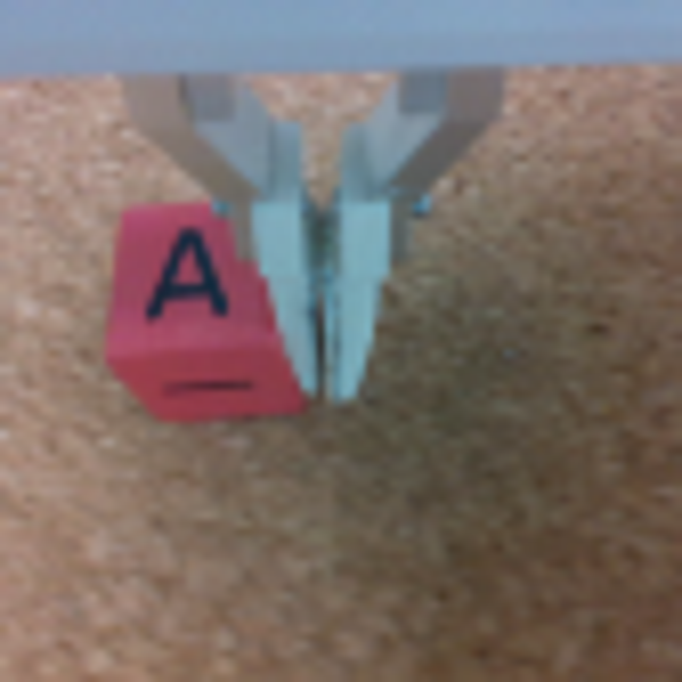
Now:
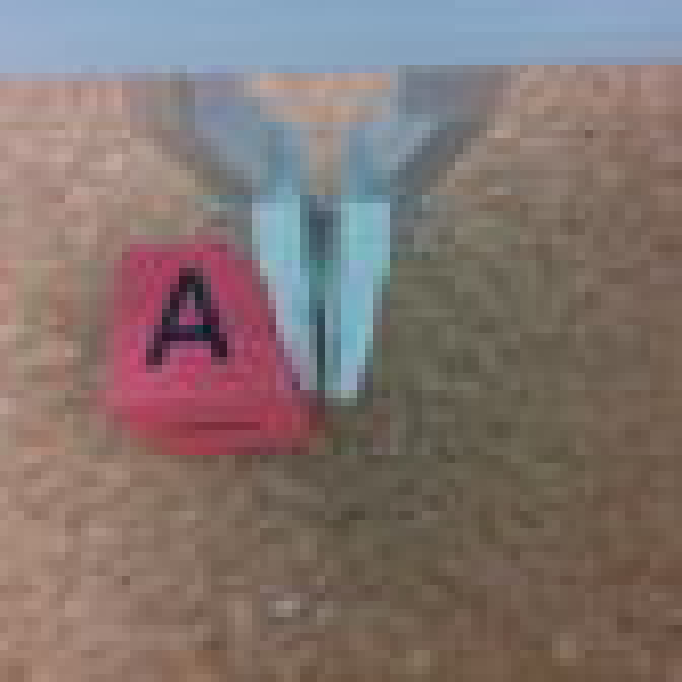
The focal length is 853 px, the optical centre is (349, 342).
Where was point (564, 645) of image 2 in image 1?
[97, 540]
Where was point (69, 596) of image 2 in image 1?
out of view
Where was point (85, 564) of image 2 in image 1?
out of view
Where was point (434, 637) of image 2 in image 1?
out of view
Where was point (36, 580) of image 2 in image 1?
out of view
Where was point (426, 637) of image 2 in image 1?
out of view
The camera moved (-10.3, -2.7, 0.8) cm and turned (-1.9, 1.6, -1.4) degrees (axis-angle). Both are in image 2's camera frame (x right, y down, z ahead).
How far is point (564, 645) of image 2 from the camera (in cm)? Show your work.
Same point in image 1: (97, 540)
Lens distortion: small
Without the rotation = (97, 540) rotated by (1.9, -1.6, 1.4) degrees = (68, 506)
Shift in x = 68 - 564 = -496 px
Pixels from centre = 68 - 349 = -281 px
Depth = (focal length × move right - pixels from centre × move ahead) / shift = (853 × (-10.3) - (-281) × 0.8) / (-496) = (-8785.9 - (-224.8)) / (-496) = -8561.1 / (-496) = 17.3 cm
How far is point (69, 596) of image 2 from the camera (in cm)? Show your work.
Same point in image 1: out of view, so can't triangulate
Estimated depth ≈ 18.4 cm
